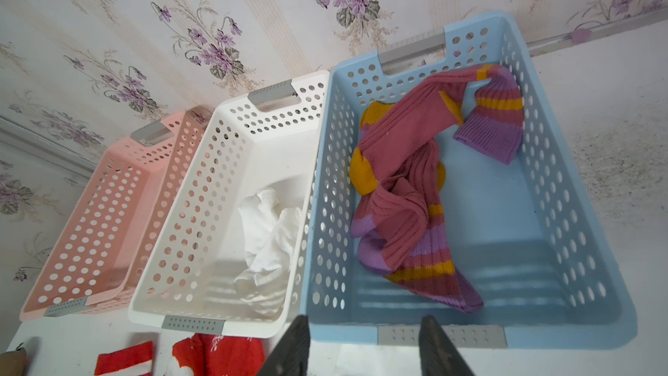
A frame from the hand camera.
Input: In terms of the image's left and right, which way does the white basket near column 257, row 150 go to reach the blue basket near column 529, row 249?
Output: Right.
Input: Image-space vertical direction needed to move the blue basket near column 529, row 249 onto the white basket near column 257, row 150: up or down?
Output: Up.
Input: moving the gripper 20 centimeters forward: do the fingertips end up past the blue basket near column 529, row 249?
Output: Yes.
